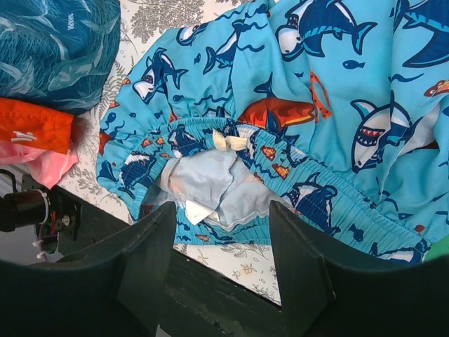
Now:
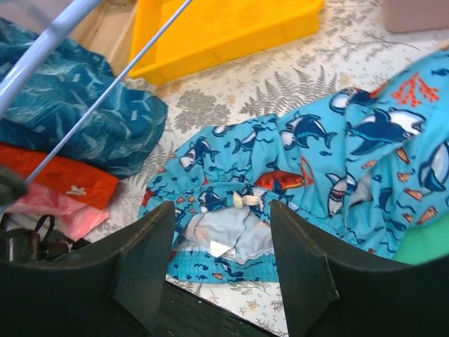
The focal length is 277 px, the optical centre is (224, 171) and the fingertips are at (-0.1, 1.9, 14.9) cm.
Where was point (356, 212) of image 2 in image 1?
[401, 167]
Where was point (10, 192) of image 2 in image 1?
out of view
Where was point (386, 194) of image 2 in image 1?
out of view
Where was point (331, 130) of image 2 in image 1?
[365, 19]
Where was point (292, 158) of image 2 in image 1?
[296, 74]
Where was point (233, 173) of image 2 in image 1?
[208, 105]
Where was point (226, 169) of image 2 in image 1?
[196, 99]
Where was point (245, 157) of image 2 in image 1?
[222, 78]
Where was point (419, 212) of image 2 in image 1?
out of view
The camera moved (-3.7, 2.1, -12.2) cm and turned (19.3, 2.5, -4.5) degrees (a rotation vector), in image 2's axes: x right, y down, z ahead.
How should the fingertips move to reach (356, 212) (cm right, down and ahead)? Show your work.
In image 1: (401, 167)
Lens distortion: small
Corrected for the turn = (401, 167) rotated by (-19.3, -2.5, 4.5) degrees = (391, 277)
Disparity in y = 277 − 212 = 65 px
Pixels from centre = 277 − 171 = 106 px
Depth = (focal length × move down − pixels from centre × move ahead) ÷ disparity = (277 × 2.1 − 106 × (-12.2)) ÷ 65 = (581.7 − (-1293.2)) ÷ 65 = 1874.9 ÷ 65 = 28.8 cm
Right of the camera = (x − centre x) × depth ÷ focal length = (356 − 224) × 28.8 ÷ 277 = 13.7 cm
Down from the camera = (y − centre y) × depth ÷ focal length = (212 − 171) × 28.8 ÷ 277 = 4.3 cm
Offset = (right, down, depth) − fingertips = (13.7, 4.3, 28.8) − (-0.1, 1.9, 14.9) = (13.8, 2.4, 13.9) cm
Between the fingers? no
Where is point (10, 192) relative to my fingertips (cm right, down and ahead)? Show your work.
In image 1: out of view, so can't triangulate
Depth ≈ 18.8 cm
Right of the camera ≈ -14.8 cm
Down from the camera ≈ 1.4 cm
Offset = (right, down, depth) − fingertips = (-14.8, 1.4, 18.8) − (-0.1, 1.9, 14.9) = (-14.7, -0.5, 3.9) cm
Between the fingers? no
